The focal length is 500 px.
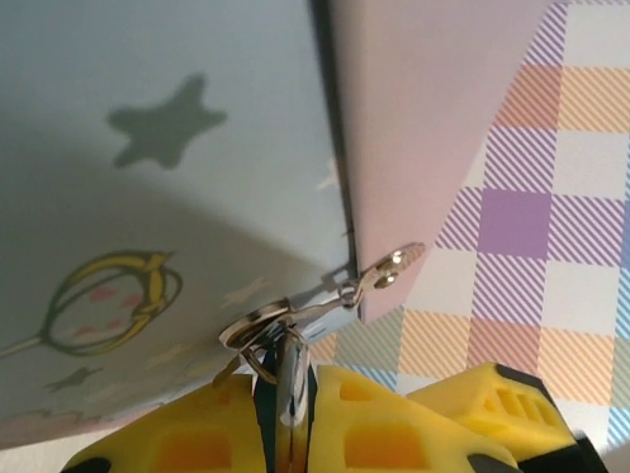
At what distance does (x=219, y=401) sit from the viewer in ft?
0.255

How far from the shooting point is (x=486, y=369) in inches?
6.89

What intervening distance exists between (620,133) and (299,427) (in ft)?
2.442

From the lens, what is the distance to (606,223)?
0.669 meters

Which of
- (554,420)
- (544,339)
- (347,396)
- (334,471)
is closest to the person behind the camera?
(334,471)

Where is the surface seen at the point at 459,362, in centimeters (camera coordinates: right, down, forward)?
(19.2, 16.7, 68.5)

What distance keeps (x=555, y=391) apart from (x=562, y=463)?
20.94 inches

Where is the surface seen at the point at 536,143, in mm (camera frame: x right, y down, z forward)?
(299, -126, 686)

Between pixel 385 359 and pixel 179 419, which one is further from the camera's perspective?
pixel 385 359

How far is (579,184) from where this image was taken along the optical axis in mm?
677

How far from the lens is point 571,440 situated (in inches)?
7.33

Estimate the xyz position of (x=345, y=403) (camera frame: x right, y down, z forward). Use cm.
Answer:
(0.5, 2.6, 7.8)

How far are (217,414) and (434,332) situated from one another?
0.650m

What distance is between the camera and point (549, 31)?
0.689 m

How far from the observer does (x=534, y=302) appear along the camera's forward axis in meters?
0.677

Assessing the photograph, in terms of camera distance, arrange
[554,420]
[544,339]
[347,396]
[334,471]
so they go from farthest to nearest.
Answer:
1. [544,339]
2. [554,420]
3. [347,396]
4. [334,471]

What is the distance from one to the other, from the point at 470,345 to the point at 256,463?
0.669 metres

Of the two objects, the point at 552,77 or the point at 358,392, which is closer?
the point at 358,392

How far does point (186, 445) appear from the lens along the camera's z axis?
0.229ft

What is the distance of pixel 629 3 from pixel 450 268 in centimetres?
42.8

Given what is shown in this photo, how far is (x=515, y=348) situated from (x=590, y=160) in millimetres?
267

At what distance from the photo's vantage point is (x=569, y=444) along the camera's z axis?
187mm

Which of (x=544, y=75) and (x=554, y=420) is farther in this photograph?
(x=544, y=75)
